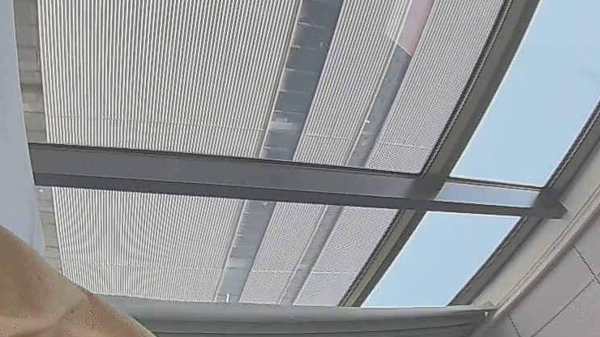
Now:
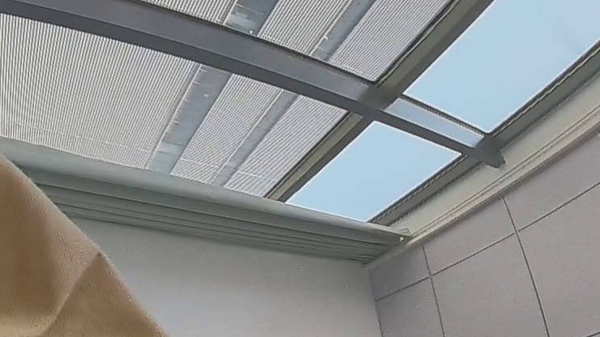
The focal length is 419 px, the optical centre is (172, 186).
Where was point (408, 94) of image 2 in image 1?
[454, 175]
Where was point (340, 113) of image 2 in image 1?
[392, 213]
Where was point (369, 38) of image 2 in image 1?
[401, 136]
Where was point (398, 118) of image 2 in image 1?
[450, 202]
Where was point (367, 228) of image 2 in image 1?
[448, 311]
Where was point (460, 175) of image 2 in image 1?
[526, 236]
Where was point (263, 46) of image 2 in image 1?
[304, 169]
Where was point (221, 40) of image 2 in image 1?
[263, 172]
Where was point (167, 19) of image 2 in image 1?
[212, 165]
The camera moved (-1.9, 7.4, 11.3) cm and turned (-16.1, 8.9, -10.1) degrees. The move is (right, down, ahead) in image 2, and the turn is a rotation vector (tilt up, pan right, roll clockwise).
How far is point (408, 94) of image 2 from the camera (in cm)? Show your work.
In image 1: (454, 175)
Lens distortion: too large to triangulate
Estimated depth: about 174.8 cm
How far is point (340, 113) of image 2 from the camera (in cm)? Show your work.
In image 1: (392, 213)
Lens distortion: too large to triangulate
Estimated depth: about 174.4 cm
